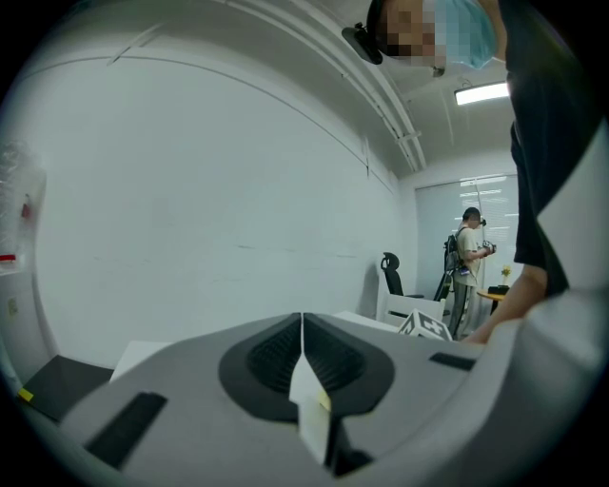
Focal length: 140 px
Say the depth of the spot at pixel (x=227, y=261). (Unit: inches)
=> Around 24.9 in.
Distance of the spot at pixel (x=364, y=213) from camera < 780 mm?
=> No.
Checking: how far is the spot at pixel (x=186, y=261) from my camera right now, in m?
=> The camera is 0.514 m from the spot at pixel (x=186, y=261).
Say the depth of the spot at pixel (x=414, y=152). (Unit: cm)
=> The camera is 181.0 cm from the spot at pixel (x=414, y=152).
